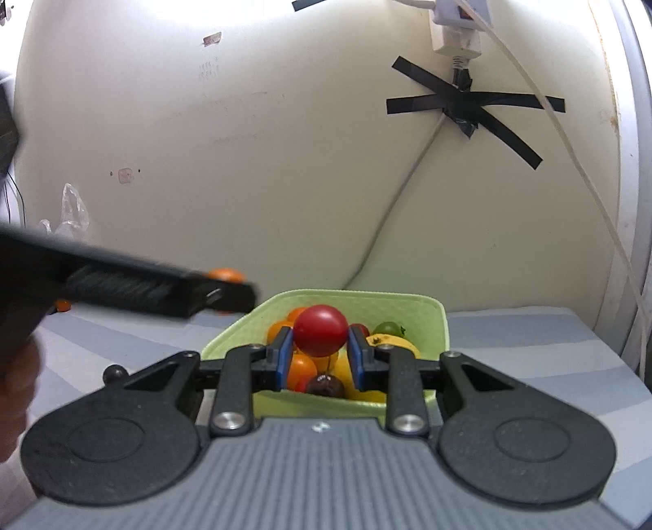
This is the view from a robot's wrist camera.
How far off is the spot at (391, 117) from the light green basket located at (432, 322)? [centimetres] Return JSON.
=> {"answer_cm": 21.9}
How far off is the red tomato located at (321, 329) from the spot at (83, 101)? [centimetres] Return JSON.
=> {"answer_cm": 61.5}
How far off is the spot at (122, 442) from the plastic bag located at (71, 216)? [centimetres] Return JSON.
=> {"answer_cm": 59.9}
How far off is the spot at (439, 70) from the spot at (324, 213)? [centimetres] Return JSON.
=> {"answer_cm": 21.8}
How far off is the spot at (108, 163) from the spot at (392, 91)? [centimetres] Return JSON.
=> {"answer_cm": 45.7}
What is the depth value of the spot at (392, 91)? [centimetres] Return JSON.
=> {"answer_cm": 29.0}
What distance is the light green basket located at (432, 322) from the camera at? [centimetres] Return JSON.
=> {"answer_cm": 25.5}
